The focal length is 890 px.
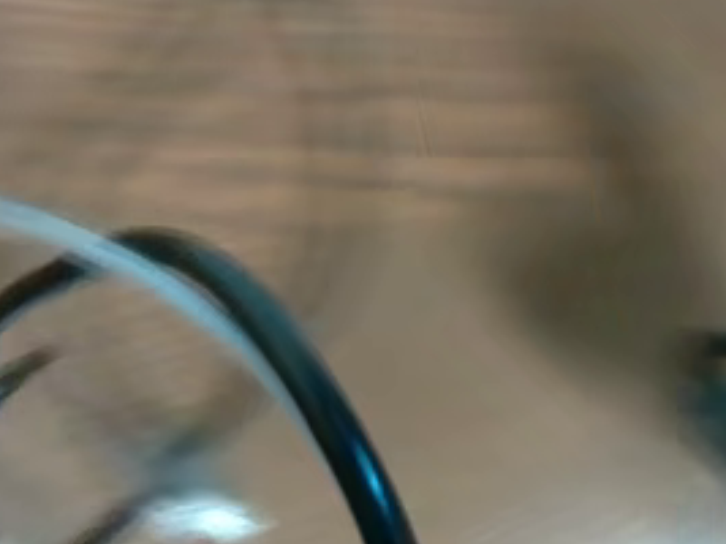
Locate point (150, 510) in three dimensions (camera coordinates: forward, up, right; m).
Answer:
(0.286, -0.077, -0.068)

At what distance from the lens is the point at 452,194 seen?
39.7 cm

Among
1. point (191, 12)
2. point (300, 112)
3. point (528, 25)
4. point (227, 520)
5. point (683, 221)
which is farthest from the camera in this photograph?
point (683, 221)

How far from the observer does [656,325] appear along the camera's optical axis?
48.2 centimetres

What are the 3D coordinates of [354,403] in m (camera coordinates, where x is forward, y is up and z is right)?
(0.344, -0.051, -0.003)

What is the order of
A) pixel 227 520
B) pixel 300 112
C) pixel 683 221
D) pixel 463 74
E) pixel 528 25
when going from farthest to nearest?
pixel 683 221, pixel 528 25, pixel 463 74, pixel 300 112, pixel 227 520

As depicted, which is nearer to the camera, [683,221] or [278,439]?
[278,439]

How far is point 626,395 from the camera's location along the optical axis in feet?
1.494

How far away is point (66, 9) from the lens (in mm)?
297

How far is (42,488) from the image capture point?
267mm

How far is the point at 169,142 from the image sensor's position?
31.2 cm

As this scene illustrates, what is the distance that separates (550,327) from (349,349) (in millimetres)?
124

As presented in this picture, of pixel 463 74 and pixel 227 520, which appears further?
pixel 463 74

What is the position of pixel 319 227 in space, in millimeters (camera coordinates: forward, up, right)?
(347, 17, -16)

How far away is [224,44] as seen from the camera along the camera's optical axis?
1.092 ft

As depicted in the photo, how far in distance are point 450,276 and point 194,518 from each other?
155 mm

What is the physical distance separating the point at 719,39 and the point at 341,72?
33.5 centimetres

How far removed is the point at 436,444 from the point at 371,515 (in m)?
0.287

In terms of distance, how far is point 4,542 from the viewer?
0.257m

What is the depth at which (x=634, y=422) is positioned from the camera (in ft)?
1.493

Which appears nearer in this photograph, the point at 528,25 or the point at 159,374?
the point at 159,374

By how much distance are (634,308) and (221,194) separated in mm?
252

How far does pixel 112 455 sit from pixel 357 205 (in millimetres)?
139
